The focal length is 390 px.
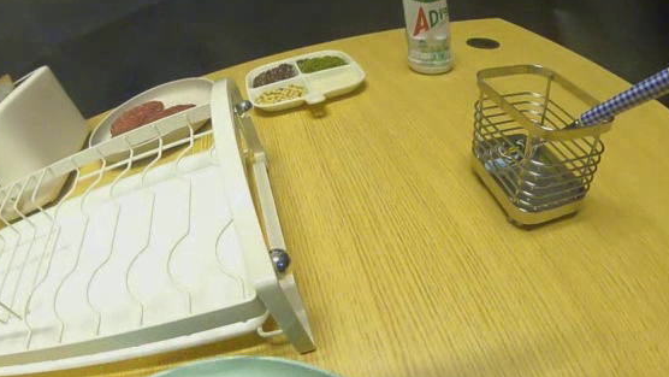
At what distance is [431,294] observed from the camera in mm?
231

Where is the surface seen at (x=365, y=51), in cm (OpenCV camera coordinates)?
(5.3, -25.9, 61.0)

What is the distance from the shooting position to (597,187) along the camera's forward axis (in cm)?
29.3

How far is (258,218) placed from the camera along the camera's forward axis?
163 millimetres

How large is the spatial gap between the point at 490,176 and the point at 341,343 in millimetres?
180

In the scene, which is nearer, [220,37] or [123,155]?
[123,155]

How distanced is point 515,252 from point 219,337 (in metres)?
0.202

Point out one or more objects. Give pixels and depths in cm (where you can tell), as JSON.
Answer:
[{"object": "round dish", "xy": [148, 111], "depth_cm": 53.1}, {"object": "white toaster", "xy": [16, 129], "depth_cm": 34.7}, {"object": "wooden table", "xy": [486, 298], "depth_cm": 22.2}, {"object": "spoon", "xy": [623, 99], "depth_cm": 18.4}, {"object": "small divided tray", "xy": [303, 81], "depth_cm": 50.4}, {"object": "wire basket", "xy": [533, 146]}]

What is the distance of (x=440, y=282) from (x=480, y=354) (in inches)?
2.44

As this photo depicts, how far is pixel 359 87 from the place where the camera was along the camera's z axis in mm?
505

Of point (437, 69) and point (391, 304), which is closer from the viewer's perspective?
point (391, 304)

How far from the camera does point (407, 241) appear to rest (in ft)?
0.897

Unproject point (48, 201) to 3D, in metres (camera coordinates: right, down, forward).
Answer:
(-0.363, 0.006, 0.410)

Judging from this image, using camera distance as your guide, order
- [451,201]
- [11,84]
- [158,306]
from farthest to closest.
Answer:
1. [11,84]
2. [451,201]
3. [158,306]

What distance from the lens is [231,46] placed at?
0.735 meters

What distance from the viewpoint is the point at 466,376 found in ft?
0.587

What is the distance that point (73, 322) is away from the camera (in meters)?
0.248

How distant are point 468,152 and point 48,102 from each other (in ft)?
1.737
